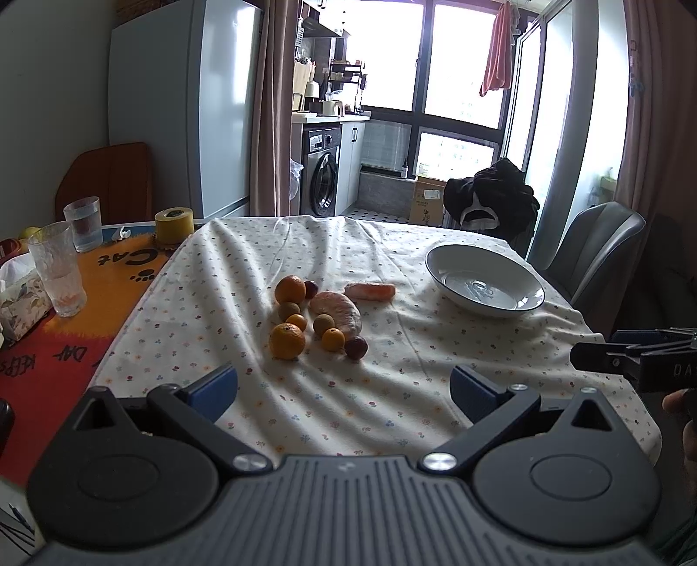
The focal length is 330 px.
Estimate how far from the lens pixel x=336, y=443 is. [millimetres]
It's 265 millimetres away.
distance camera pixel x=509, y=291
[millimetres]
Looks like 514 millimetres.
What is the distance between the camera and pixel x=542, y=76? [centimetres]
It's roughly 147.0 centimetres from the lens.
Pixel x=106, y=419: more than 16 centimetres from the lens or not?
no
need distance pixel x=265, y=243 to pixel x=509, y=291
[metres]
Straight line: 0.450 metres.
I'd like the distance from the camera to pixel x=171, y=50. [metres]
0.764 metres from the camera.
